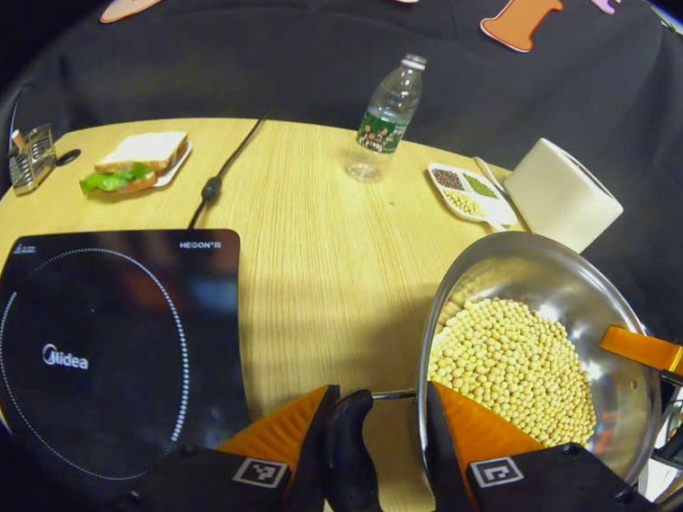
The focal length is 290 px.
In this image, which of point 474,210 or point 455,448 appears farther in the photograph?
point 474,210

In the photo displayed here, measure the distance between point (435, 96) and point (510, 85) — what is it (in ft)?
0.519

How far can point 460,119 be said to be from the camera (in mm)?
474

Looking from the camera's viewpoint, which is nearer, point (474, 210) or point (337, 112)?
point (474, 210)

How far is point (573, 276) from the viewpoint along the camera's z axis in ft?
0.615

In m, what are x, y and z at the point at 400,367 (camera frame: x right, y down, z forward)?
(0.044, 0.098, 0.203)

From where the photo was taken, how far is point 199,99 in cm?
42.6

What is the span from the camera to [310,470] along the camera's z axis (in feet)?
0.203

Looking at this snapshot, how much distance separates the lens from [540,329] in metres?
0.199

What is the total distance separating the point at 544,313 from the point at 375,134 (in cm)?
29.8

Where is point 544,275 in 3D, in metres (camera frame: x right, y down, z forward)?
(0.168, 0.017, 0.196)

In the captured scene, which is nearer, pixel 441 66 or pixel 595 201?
pixel 595 201

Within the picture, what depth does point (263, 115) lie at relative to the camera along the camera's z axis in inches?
18.76

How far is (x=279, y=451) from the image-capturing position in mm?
71

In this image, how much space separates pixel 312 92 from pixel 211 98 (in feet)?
0.640

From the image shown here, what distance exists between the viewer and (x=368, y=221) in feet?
1.008

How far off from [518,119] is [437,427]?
0.639m
